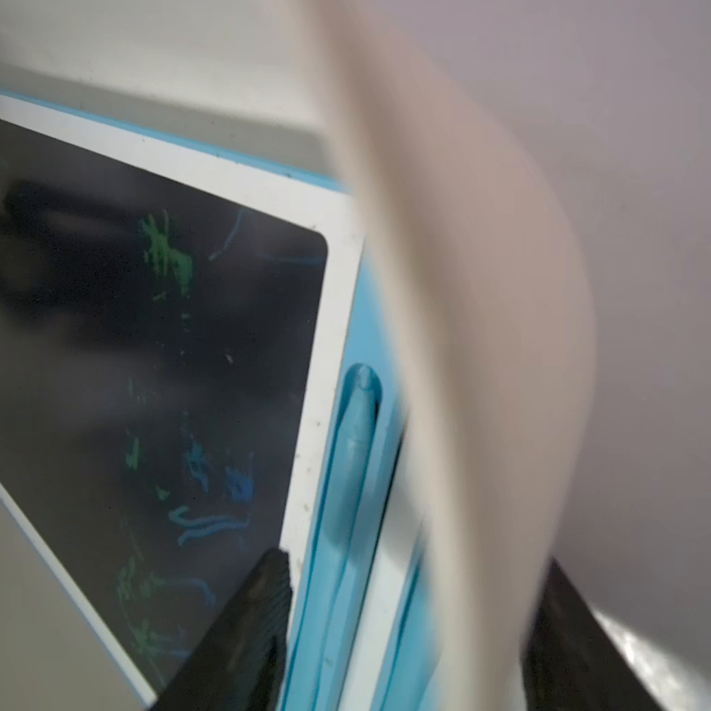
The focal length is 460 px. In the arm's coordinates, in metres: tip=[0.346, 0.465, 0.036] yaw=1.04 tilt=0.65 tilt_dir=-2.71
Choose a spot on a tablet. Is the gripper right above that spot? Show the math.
Tablet: at (152, 267)
Spot straight below the gripper: (398, 584)
Offset right in the picture ≈ -0.078 m
Offset up in the picture ≈ 0.061 m
Picture right, in the arm's axes = (cos(yaw), sin(yaw)) = (cos(1.04), sin(1.04)) = (0.506, 0.862)
Picture up, in the arm's axes = (-sin(yaw), cos(yaw)) = (-0.862, 0.506)
Move = offset right * picture right + offset up * picture up = -0.078 * (0.506, 0.862) + 0.061 * (-0.862, 0.506) = (-0.092, -0.036) m
Target = tip + move = (0.346, 0.465) + (-0.092, -0.036) = (0.254, 0.429) m
Distance to move = sqrt((-0.092)^2 + (-0.036)^2) = 0.099 m
Lined up (within 0.02 m)? 0.099 >= 0.02, so no
